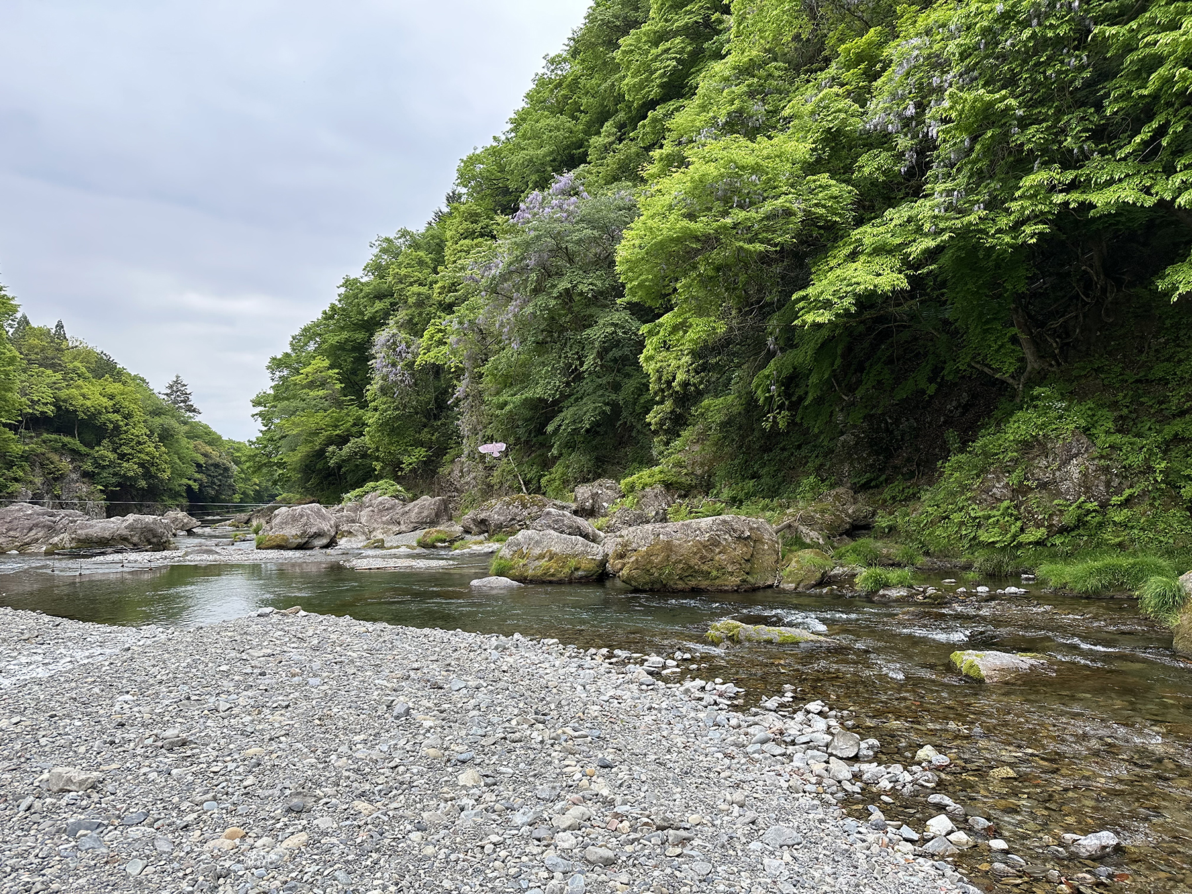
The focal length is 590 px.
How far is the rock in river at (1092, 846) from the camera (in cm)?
323.2
